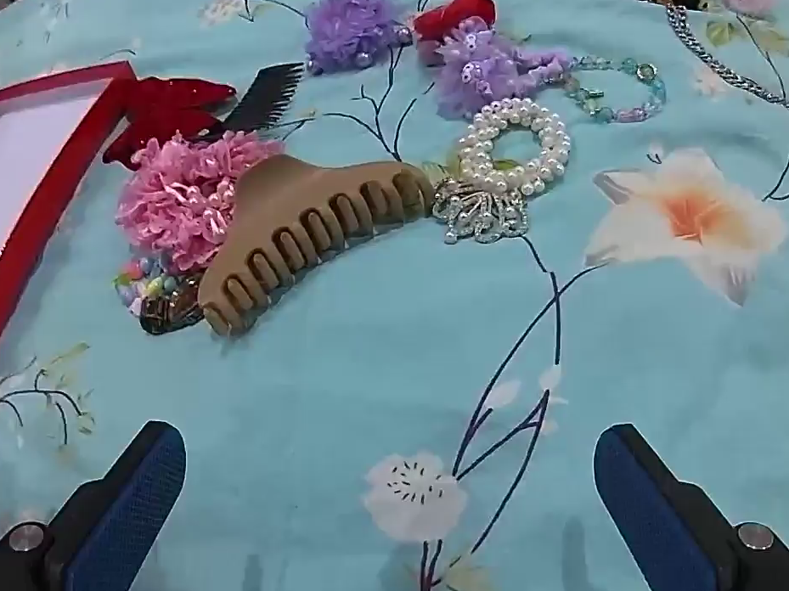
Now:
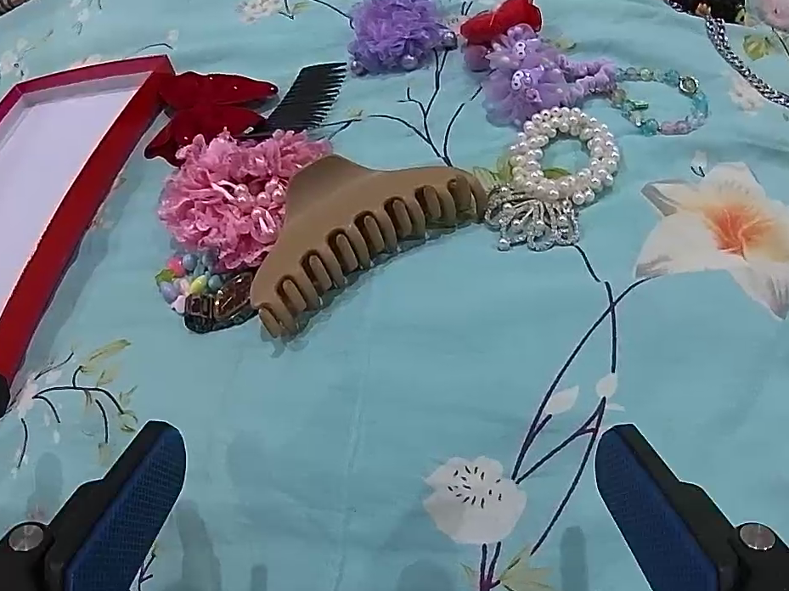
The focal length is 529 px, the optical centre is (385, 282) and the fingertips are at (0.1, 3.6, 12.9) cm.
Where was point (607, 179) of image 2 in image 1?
[558, 168]
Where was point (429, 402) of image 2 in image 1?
[373, 400]
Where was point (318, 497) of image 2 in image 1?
[262, 495]
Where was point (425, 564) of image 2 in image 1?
[367, 562]
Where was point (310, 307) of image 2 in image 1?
[257, 306]
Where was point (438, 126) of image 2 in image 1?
[390, 122]
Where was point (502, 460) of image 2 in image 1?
[442, 456]
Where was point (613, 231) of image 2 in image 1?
[563, 221]
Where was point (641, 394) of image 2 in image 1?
[591, 386]
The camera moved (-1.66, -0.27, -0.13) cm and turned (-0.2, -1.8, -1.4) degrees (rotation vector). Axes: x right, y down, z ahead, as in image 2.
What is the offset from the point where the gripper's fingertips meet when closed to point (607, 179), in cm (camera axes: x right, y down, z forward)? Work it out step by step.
Match in image 1: (558, 168)
Lens distortion: too large to triangulate
Depth ≈ 23.3 cm
Right of the camera ≈ 10.6 cm
Down from the camera ≈ -4.9 cm
Offset = (right, down, depth) - fingertips = (10.6, -4.9, 23.3) - (0.1, 3.6, 12.9) = (10.5, -8.5, 10.4) cm
Would the fingertips close on that exact spot? no
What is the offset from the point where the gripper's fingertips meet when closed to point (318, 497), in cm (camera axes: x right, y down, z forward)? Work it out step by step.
Match in image 1: (262, 495)
Lens distortion: too large to triangulate
Depth ≈ 17.6 cm
Right of the camera ≈ -2.4 cm
Down from the camera ≈ 7.6 cm
Offset = (right, down, depth) - fingertips = (-2.4, 7.6, 17.6) - (0.1, 3.6, 12.9) = (-2.5, 4.0, 4.7) cm
Would the fingertips close on that exact spot? no
